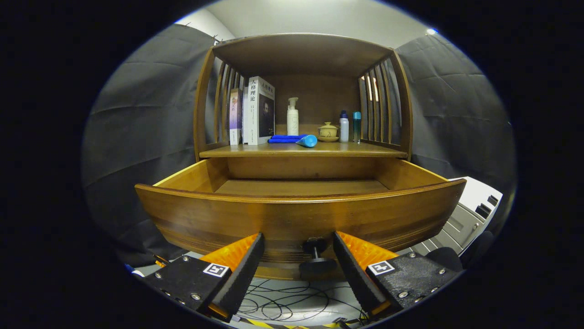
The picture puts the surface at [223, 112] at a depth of 412 mm.
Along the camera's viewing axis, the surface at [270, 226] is 135 mm out.
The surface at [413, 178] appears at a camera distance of 248 mm.
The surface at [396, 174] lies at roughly 322 mm from the camera.
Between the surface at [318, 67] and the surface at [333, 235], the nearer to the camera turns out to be the surface at [333, 235].
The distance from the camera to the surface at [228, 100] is 421 mm.
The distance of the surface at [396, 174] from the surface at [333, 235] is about 295 mm.
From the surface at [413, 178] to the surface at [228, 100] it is 591 mm.
